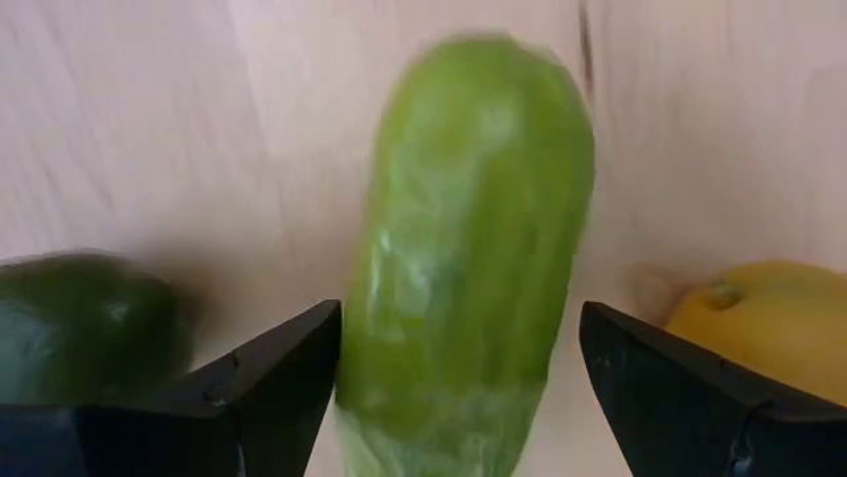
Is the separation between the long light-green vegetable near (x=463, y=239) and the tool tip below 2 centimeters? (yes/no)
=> no
